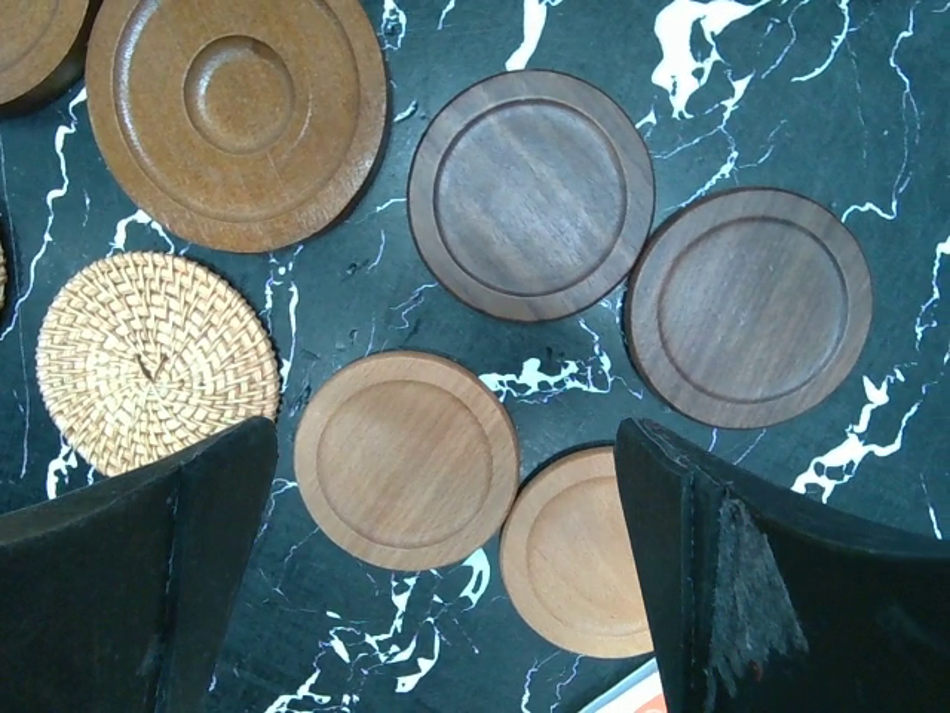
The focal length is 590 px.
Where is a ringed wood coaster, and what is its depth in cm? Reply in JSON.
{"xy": [532, 177], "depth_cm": 21.0}
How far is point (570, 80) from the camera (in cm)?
20.3
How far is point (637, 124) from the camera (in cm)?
21.1
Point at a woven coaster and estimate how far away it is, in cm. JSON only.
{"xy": [156, 360], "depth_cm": 22.8}
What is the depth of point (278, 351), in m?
0.231
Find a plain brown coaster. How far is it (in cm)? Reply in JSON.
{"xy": [569, 571], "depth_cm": 23.5}
